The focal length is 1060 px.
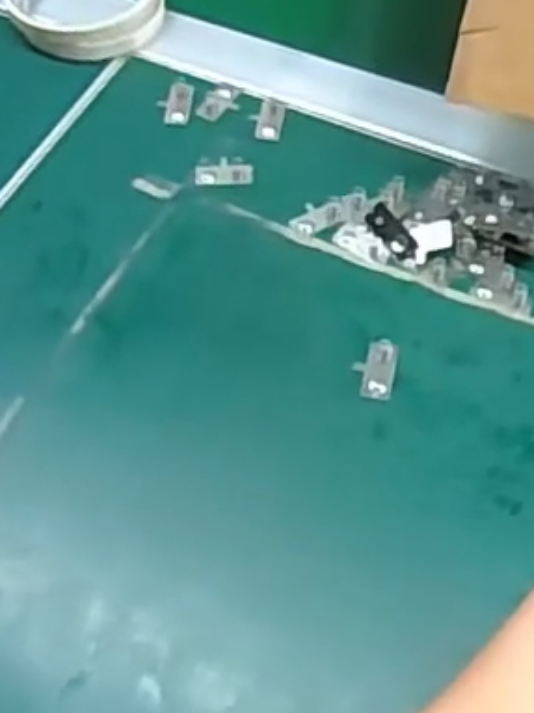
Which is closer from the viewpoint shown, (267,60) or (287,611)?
(287,611)

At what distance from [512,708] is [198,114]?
36.3 centimetres

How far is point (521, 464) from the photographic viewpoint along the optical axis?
434 mm

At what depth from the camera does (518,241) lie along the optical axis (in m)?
0.503

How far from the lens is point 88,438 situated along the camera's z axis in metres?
0.454

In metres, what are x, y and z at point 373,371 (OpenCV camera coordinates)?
(0.047, 0.007, 0.469)

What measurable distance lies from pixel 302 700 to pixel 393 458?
0.107 meters

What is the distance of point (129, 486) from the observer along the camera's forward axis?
1.439ft

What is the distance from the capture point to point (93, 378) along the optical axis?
18.63 inches

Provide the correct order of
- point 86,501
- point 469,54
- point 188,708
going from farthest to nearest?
point 469,54
point 86,501
point 188,708

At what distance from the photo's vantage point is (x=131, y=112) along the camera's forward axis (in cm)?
56.5

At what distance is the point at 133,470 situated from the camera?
0.444m

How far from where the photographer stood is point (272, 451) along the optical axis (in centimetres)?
44.9

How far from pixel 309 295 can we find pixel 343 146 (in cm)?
9.5

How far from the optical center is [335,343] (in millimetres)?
481

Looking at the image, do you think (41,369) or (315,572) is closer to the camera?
(315,572)

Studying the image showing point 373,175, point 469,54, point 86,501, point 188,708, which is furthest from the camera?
point 373,175

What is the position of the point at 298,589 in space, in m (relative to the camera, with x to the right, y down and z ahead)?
(0.012, 0.091, 0.410)

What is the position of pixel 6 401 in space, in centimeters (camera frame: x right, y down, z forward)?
(-11.5, 2.0, 46.3)

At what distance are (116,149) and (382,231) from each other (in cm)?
14.6

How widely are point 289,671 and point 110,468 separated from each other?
114mm

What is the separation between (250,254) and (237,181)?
0.047 meters

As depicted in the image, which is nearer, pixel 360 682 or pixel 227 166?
pixel 360 682
